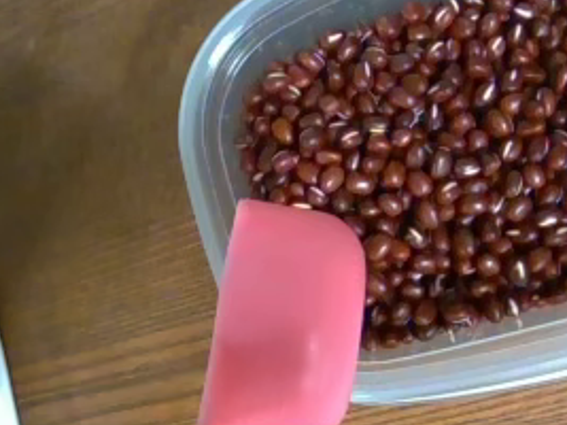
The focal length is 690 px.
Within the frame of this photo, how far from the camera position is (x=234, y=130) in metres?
0.20

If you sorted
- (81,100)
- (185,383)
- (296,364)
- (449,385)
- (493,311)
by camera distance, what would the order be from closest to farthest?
(296,364) < (449,385) < (493,311) < (185,383) < (81,100)

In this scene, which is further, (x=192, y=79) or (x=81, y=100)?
(x=81, y=100)

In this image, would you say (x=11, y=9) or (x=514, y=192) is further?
(x=11, y=9)

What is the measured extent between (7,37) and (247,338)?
0.824ft

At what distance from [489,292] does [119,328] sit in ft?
0.49

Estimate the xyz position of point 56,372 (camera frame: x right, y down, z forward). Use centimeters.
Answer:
(-9.7, 6.8, 28.2)

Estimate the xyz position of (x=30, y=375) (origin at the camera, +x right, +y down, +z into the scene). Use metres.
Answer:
(-0.110, 0.070, 0.286)

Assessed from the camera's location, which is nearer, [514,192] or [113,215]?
[514,192]

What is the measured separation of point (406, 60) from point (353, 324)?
0.11 m

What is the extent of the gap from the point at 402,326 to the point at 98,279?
0.14 m

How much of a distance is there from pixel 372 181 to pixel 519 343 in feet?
0.19

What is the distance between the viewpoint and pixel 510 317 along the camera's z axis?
0.630 ft

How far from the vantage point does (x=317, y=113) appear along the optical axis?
0.661 feet

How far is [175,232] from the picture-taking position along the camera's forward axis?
0.893 ft

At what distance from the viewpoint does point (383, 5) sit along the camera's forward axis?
0.663ft

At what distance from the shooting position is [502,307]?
19.2 centimetres

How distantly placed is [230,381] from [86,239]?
19.5 centimetres

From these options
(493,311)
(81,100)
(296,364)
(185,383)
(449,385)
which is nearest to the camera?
(296,364)

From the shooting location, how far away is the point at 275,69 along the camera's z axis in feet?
0.67

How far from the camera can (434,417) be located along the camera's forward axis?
9.41 inches

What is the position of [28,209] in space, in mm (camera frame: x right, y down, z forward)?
(-112, -1, 293)

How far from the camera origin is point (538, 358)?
16.2cm
